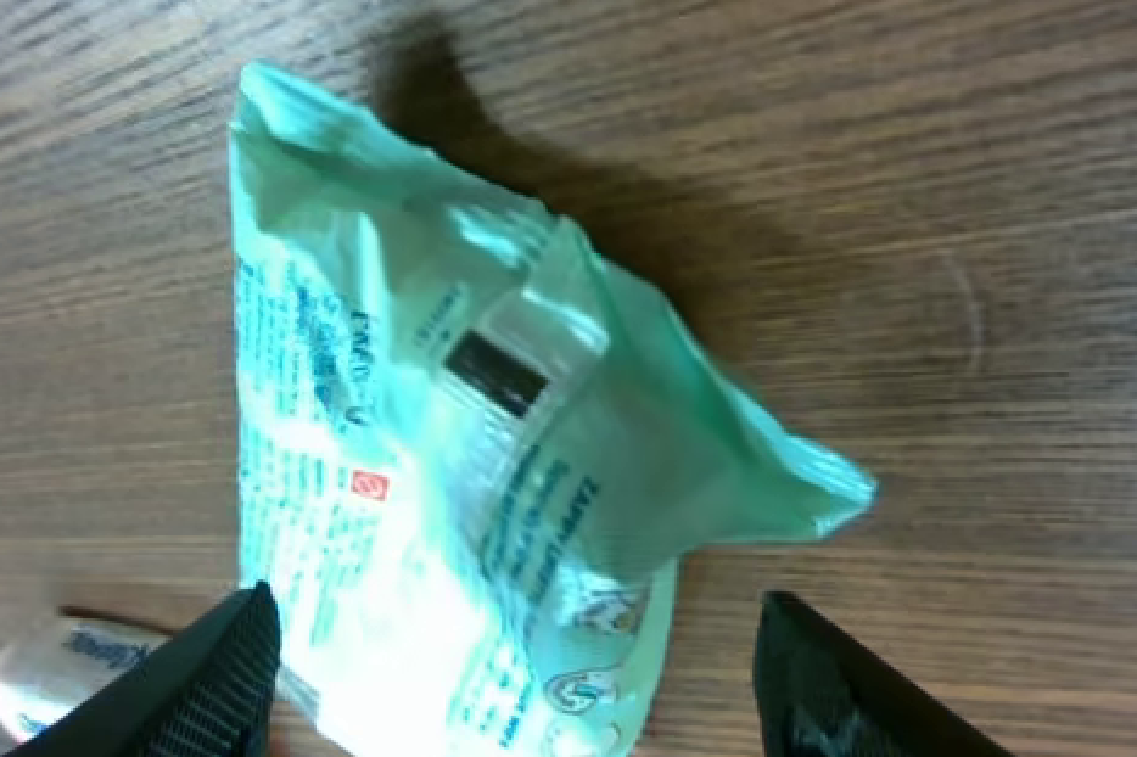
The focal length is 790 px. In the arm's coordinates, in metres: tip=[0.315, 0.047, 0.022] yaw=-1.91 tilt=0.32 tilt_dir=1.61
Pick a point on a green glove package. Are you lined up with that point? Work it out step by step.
Green glove package: at (510, 441)
Going straight down, the gripper lands at: (513, 629)
Gap right in the image: about -0.001 m
Gap up in the image: about 0.025 m
Image right, in the arm's axes = (cos(yaw), sin(yaw)) = (cos(-1.91), sin(-1.91)) = (-0.333, -0.943)
Image up, in the arm's axes = (-sin(yaw), cos(yaw)) = (0.943, -0.333)
Move = gap right * image right + gap up * image up = -0.001 * (-0.333, -0.943) + 0.025 * (0.943, -0.333) = (0.024, -0.007) m
New position = tip + move = (0.315, 0.047) + (0.024, -0.007) = (0.339, 0.040) m
Distance to move = sqrt(0.024^2 + (-0.007)^2) = 0.025 m
Lined up (within 0.02 m)? 0.025 >= 0.02, so no
